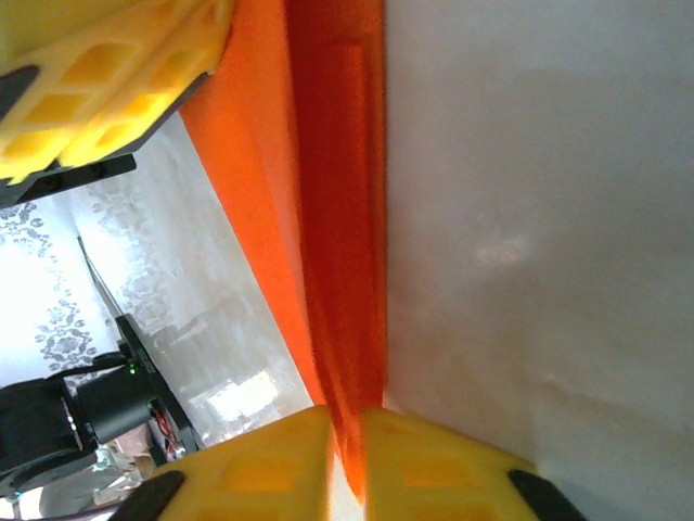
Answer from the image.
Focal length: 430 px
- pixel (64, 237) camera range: 61.4 centimetres
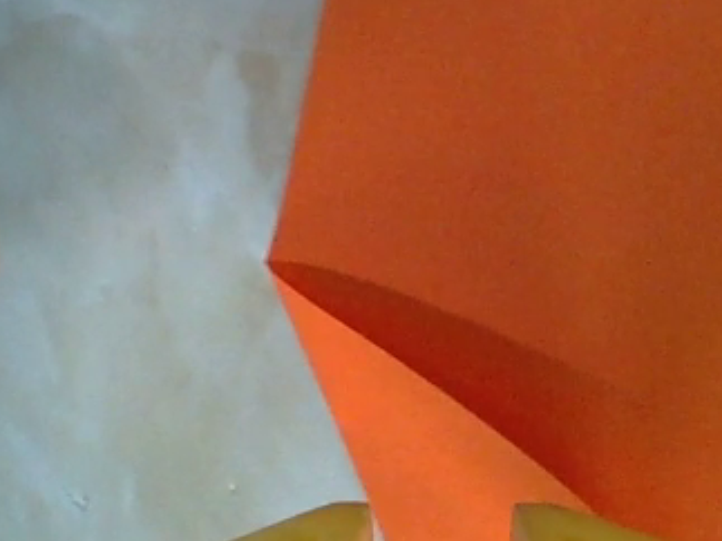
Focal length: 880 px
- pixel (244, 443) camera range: 16.0 centimetres
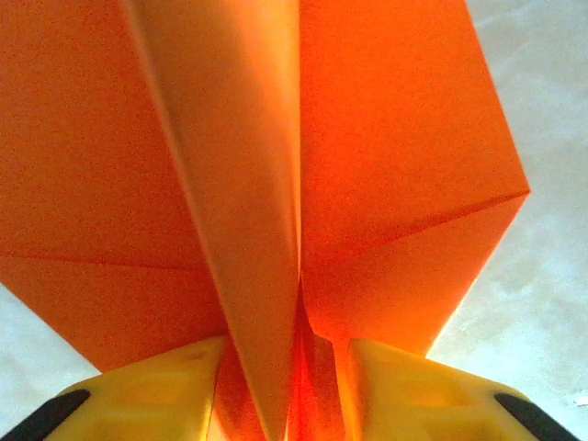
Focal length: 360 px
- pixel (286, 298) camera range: 8.8 centimetres
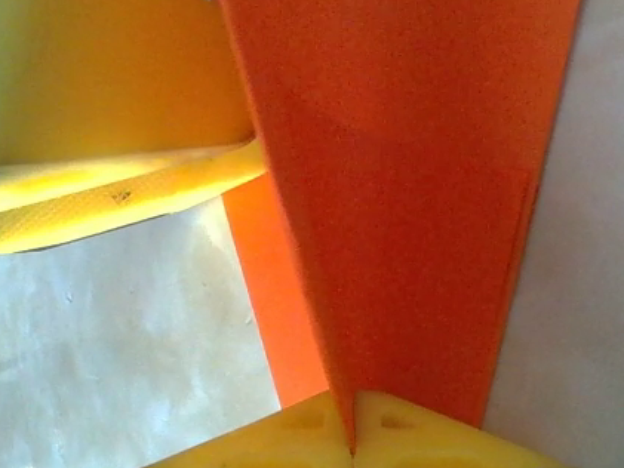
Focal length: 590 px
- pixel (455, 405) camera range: 8.6 centimetres
